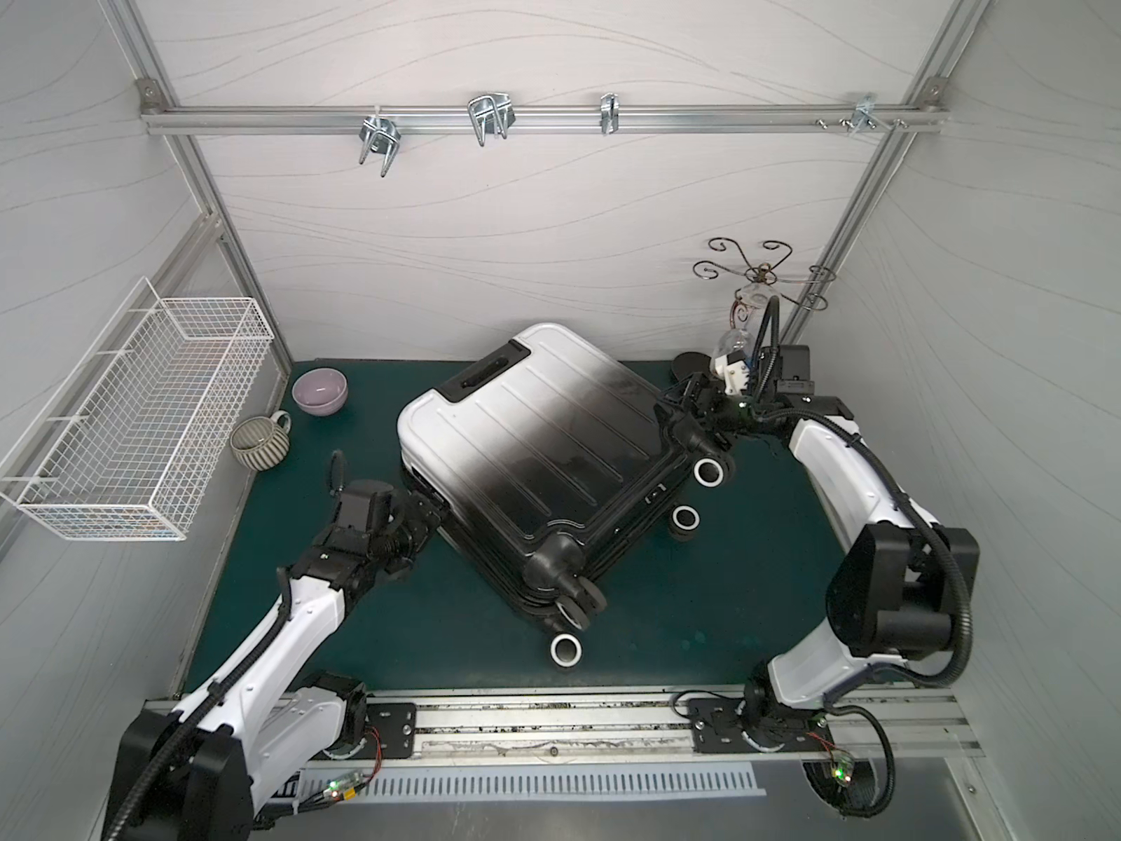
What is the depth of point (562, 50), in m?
0.774
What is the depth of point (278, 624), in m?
0.505
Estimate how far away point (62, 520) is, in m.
0.572
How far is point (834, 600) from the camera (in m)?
0.518
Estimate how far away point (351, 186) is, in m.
0.931
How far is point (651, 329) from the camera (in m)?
1.224
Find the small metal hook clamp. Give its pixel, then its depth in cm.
(609, 120), 79.6 cm
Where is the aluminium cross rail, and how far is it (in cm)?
(155, 120), 78.4 cm
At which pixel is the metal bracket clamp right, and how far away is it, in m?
(866, 113), 0.783 m
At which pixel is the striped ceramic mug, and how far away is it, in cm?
(257, 441), 106.8 cm
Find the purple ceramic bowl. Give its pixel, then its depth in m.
(319, 391), 1.146 m
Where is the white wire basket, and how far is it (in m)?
(127, 443), 0.696 m
